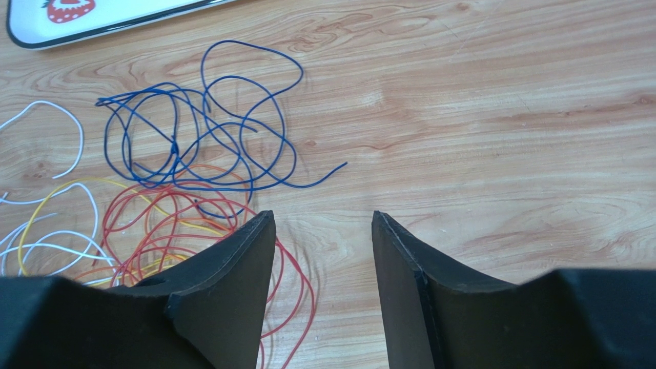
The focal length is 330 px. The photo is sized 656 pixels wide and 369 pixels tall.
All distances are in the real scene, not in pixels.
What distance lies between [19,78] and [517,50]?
19.81 inches

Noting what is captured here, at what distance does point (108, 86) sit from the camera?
33.6 cm

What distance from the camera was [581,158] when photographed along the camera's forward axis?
251 millimetres

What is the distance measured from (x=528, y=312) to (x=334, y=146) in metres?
0.25

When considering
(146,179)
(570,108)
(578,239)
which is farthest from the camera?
(146,179)

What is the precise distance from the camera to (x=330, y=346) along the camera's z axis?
0.824ft

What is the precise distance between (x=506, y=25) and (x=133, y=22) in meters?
0.36

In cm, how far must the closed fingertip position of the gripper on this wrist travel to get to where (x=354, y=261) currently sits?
12.3

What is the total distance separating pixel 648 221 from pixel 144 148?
0.42m

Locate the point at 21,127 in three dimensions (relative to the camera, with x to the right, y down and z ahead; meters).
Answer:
(-0.317, -0.059, 0.343)

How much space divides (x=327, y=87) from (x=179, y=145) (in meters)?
0.15

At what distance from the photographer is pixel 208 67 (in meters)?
0.32

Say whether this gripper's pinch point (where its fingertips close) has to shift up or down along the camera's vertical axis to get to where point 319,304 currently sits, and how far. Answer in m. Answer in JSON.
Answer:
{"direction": "down", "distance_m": 0.078}

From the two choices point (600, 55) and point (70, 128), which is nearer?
point (600, 55)

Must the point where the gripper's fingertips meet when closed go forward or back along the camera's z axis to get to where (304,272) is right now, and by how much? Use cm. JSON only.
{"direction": "forward", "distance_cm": 11.7}

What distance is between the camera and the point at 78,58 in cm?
35.0

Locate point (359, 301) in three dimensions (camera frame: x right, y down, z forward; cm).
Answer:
(2.8, 9.1, 25.5)

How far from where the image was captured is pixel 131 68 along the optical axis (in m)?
0.34

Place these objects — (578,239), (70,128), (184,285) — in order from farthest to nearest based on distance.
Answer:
(70,128) → (578,239) → (184,285)

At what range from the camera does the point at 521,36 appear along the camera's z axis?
27.8 cm

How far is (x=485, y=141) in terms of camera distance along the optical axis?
0.869ft

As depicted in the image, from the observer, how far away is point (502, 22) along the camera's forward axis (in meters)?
0.28

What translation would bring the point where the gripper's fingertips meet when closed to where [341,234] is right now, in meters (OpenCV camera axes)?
(0.015, 0.025, 0.118)

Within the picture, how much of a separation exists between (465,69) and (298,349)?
267 mm

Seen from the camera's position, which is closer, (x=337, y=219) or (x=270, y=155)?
(x=337, y=219)

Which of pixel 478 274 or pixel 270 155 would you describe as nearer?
pixel 478 274

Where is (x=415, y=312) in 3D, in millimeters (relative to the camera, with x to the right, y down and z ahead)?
(21, 30, 76)
